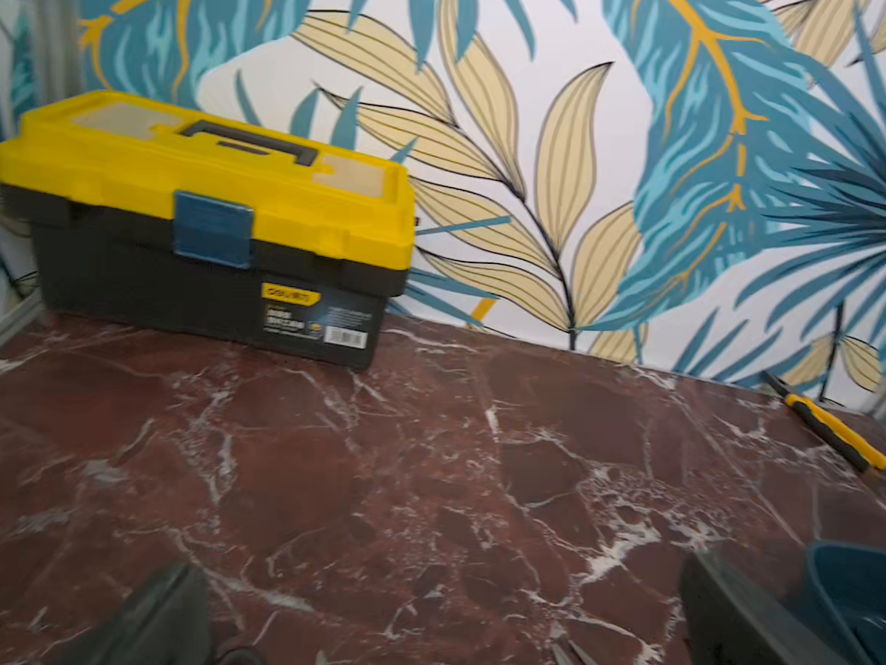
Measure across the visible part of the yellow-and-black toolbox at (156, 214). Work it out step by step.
Actual size ≈ 34.6 cm
Edge pixels: (2, 185), (409, 263)
Apparent size = √((409 − 2)² + (263 − 185)²) = 414 px
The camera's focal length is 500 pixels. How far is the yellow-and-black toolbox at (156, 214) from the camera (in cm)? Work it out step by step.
Depth = focal length × actual size / apparent size = 500 × 34.6 / 414 = 41.8 cm
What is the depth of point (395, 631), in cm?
33.5
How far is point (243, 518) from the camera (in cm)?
37.0
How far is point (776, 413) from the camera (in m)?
0.704
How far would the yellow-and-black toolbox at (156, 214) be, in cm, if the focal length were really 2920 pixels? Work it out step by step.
Depth = focal length × actual size / apparent size = 2920 × 34.6 / 414 = 244.0 cm
